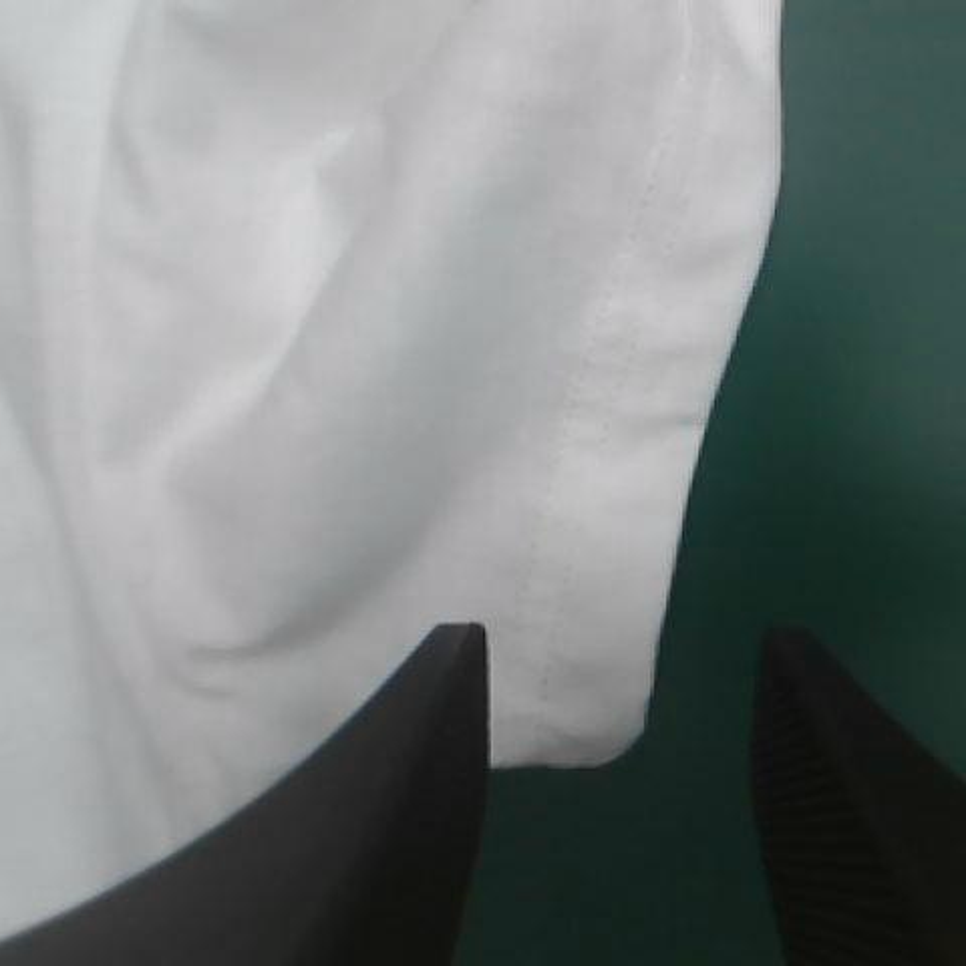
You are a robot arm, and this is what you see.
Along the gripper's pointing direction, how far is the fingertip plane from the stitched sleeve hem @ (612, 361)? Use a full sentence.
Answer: In the gripper's forward direction, the gap from the tips to the stitched sleeve hem @ (612, 361) measures 0.050 m.
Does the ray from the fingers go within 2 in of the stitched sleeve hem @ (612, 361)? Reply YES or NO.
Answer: YES
